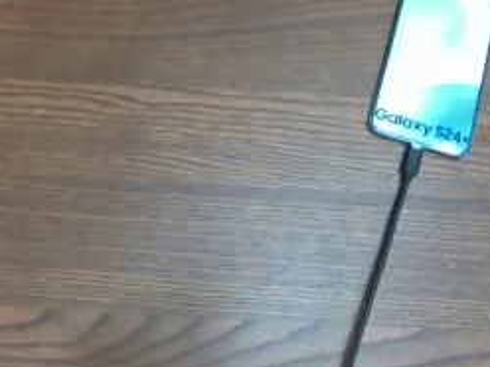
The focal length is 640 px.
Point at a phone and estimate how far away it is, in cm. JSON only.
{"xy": [423, 111], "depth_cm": 47.4}
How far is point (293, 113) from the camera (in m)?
0.477
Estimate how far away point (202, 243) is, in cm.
44.4
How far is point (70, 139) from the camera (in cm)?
46.3
